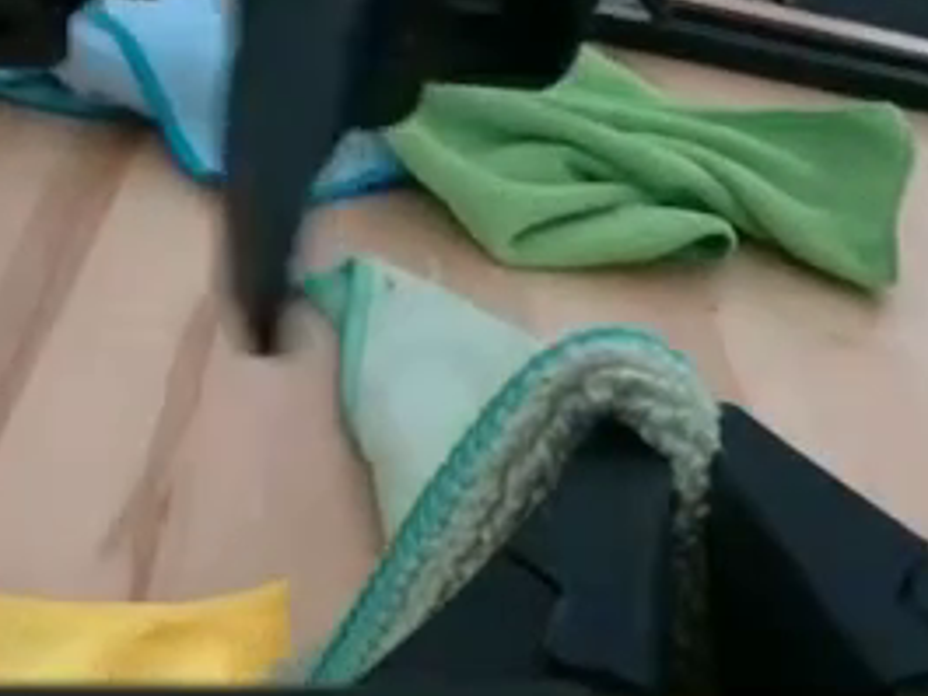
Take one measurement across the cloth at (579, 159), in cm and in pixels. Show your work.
Actual span: about 22.9 cm
Endpoints: (393, 148), (906, 180)
Span in the image = sqrt((906 - 393)^2 + (180 - 148)^2) = 514 px
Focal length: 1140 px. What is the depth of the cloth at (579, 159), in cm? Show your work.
Distance from the camera = focal length * actual span / span in the image = 1140 * 22.9 / 514 = 50.8 cm
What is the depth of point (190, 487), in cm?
31.0
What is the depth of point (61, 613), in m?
0.260
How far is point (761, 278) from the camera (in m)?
0.502
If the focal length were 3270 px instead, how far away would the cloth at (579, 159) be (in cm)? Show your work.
Distance from the camera = focal length * actual span / span in the image = 3270 * 22.9 / 514 = 145.7 cm
